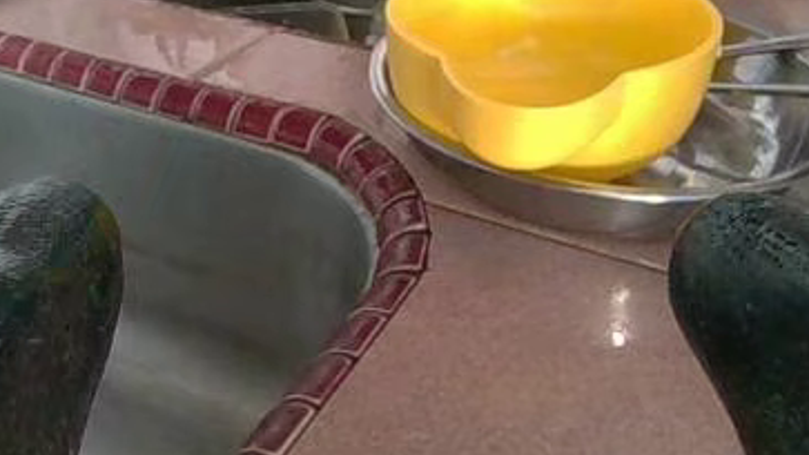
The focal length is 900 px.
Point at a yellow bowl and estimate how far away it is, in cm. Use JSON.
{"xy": [547, 54], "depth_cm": 33.4}
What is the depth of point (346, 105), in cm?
36.9
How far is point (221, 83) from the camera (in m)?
0.388
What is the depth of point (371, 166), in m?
0.334
